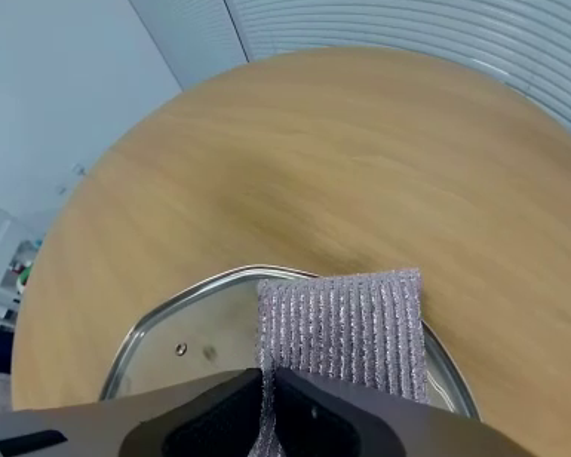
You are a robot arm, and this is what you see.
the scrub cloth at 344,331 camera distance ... 104mm
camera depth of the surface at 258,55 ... 742mm
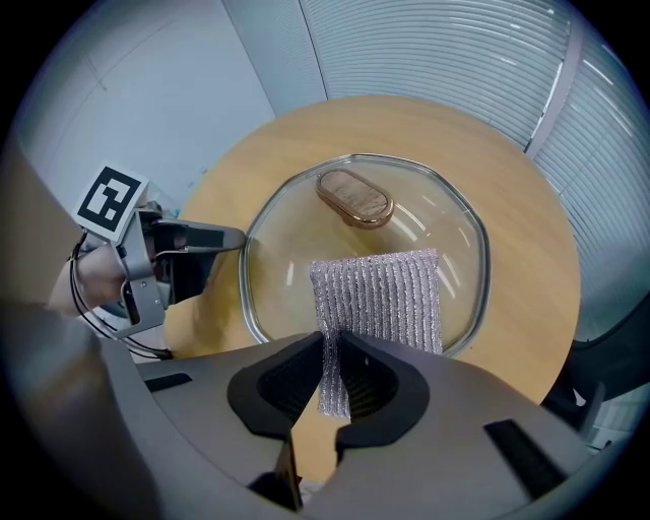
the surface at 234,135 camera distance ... 1291mm
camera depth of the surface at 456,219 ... 153mm
